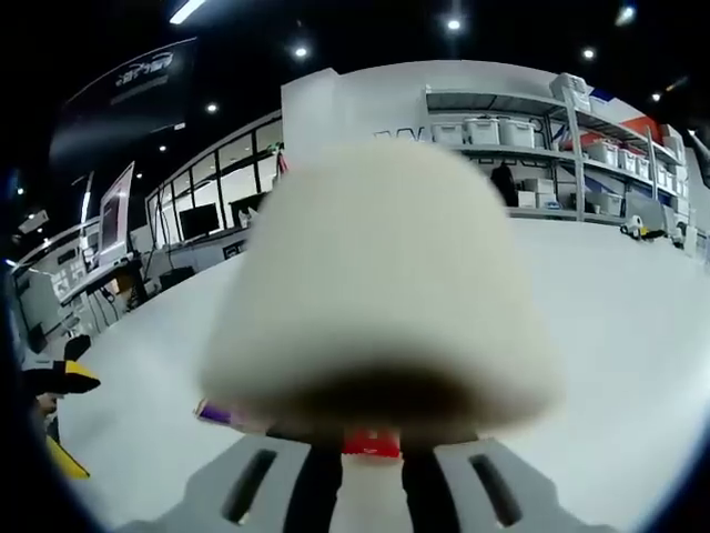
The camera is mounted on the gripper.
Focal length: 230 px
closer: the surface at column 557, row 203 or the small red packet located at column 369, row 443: the small red packet located at column 369, row 443
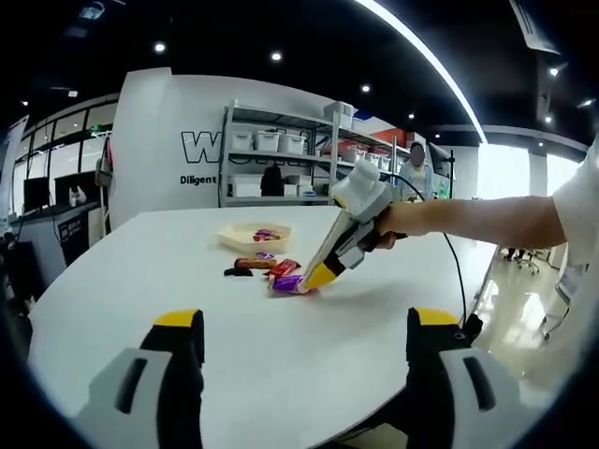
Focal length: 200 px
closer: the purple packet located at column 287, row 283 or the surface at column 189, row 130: the purple packet located at column 287, row 283
